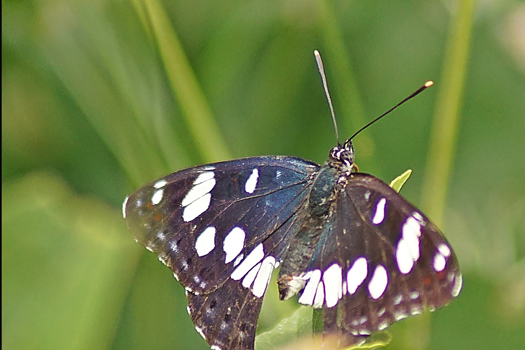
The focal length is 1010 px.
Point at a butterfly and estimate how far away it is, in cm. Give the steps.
Location: (295, 238)
Edge pixels: (128, 223), (456, 262)
Size in the image = sqrt((456 - 128)^2 + (262 - 223)^2) = 330 px
True size ≈ 4.6 cm
Depth = focal length * true size / size in the image = 1010 * 4.6 / 330 = 14.1 cm
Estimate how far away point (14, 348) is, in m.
0.130
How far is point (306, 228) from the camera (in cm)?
14.2
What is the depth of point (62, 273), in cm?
13.8
